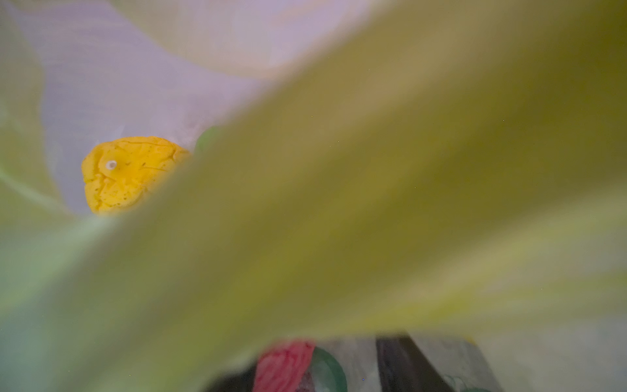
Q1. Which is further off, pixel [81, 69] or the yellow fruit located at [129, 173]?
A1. Pixel [81, 69] is farther.

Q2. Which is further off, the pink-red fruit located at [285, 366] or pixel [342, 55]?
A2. Pixel [342, 55] is farther.

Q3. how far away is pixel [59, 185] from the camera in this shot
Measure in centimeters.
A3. About 20.7 cm.

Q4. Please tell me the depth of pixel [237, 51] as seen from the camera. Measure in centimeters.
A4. Estimated at 25.6 cm.

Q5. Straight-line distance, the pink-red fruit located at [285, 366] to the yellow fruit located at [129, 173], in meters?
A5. Roughly 0.168 m.

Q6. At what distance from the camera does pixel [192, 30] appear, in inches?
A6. 10.9 in or so.

